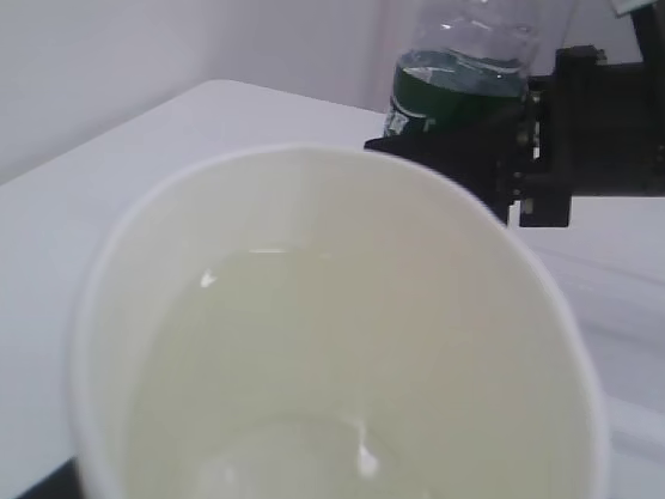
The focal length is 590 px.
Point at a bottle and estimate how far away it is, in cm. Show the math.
Location: (465, 65)
Edges: (396, 67), (528, 67)
Size in the image = 528 − 396 = 132 px
Real size ≈ 5.8 cm
Distance from the camera = focal length × real size ÷ size in the image = 590 × 5.8 ÷ 132 = 25.9 cm
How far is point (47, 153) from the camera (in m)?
0.490
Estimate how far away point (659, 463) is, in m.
0.276
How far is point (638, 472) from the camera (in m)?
0.271
